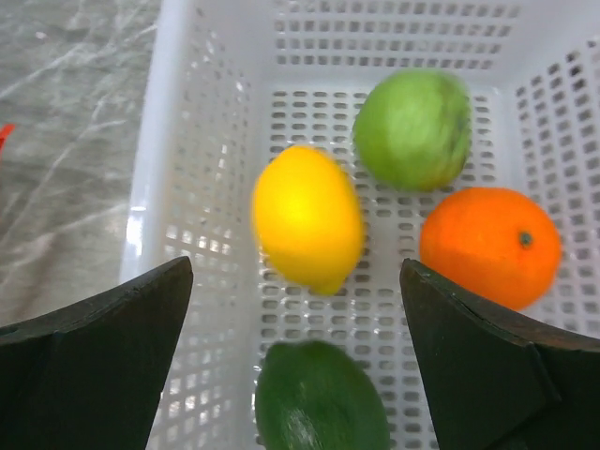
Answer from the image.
the spot at pixel [279, 94] vs the lemon at [307, 217] depth delta (m)	0.110
point-to-point distance the lemon at [307, 217]–the orange at [489, 246] (m)	0.101
the spot at pixel [555, 130] vs the orange at [489, 246] nearer	orange at [489, 246]
d(the spot at pixel [394, 314], the spot at pixel [279, 94]) (m)	0.188
the spot at pixel [355, 431] distance from the spot at pixel [128, 66] (m)	0.312
